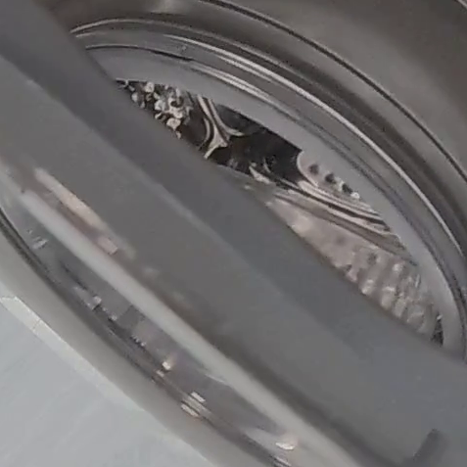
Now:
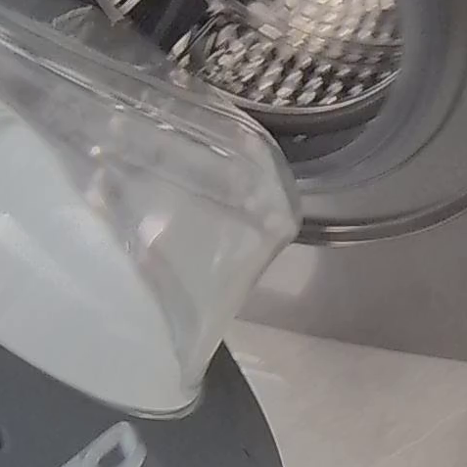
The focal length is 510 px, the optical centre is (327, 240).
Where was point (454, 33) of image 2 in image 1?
out of view
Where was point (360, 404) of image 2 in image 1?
out of view
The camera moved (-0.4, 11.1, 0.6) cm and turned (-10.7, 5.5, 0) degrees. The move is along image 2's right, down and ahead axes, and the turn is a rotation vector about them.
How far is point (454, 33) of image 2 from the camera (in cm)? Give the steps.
Match in image 1: out of view, so can't triangulate
Estimated depth ≈ 24.6 cm
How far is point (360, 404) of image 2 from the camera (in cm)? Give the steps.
Match in image 1: out of view, so can't triangulate
Estimated depth ≈ 59.3 cm
